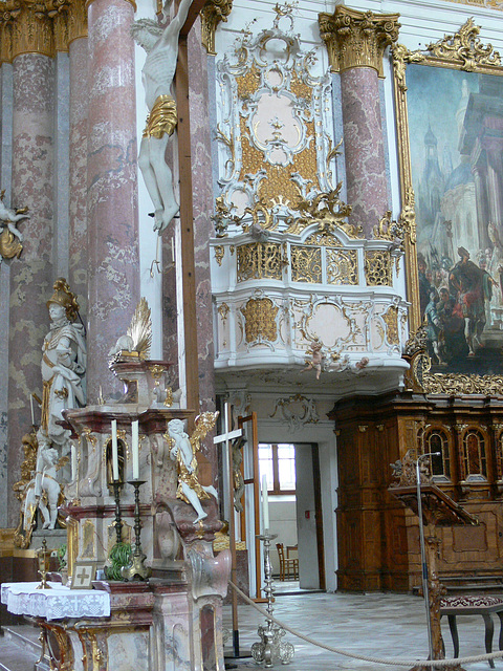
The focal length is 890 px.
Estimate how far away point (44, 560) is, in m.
6.488
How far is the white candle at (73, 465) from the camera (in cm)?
670.5
